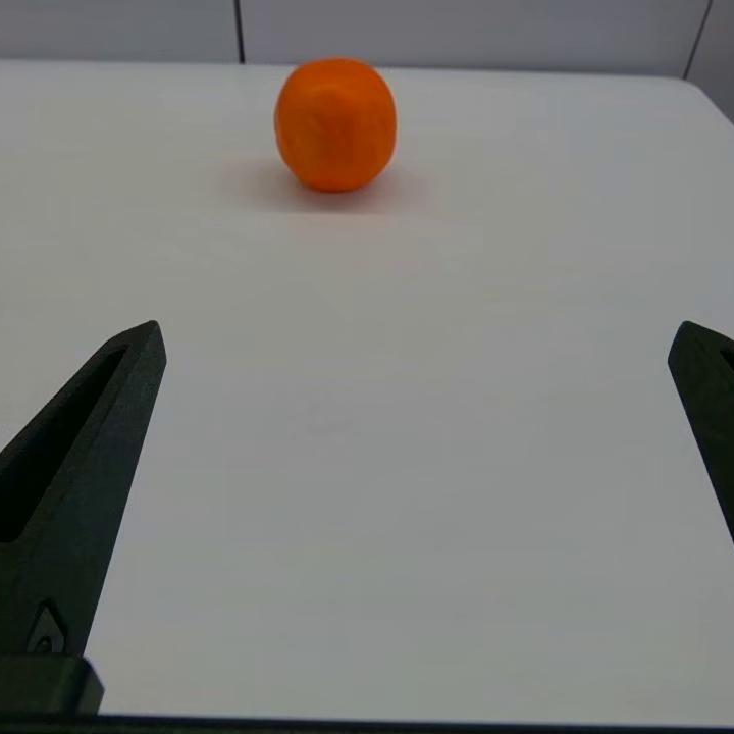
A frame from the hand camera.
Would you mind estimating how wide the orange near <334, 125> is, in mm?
That'd be about 71 mm.
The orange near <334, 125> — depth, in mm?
366 mm or so.
